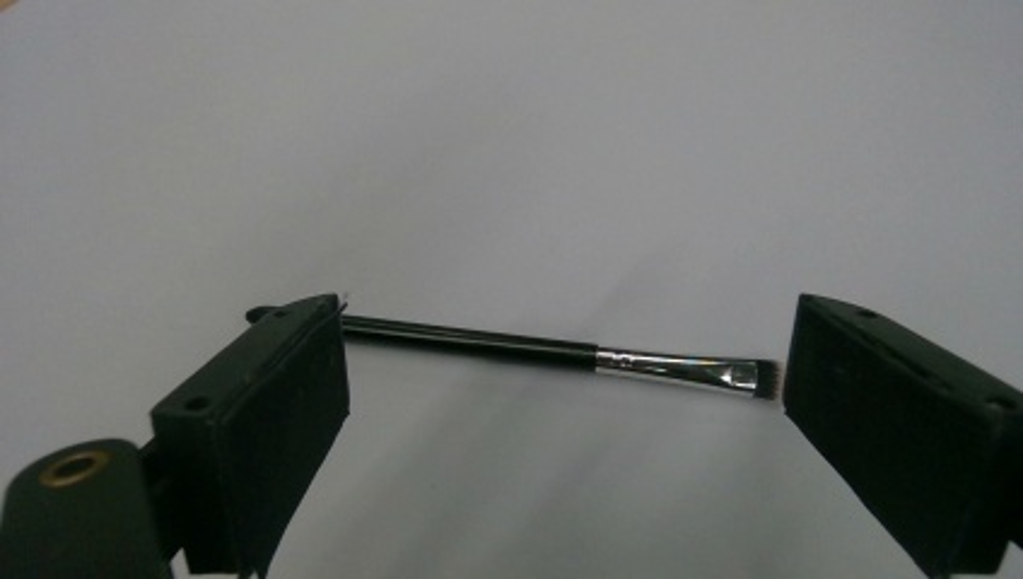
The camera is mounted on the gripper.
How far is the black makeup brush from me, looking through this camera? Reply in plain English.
It's 134 millimetres away.
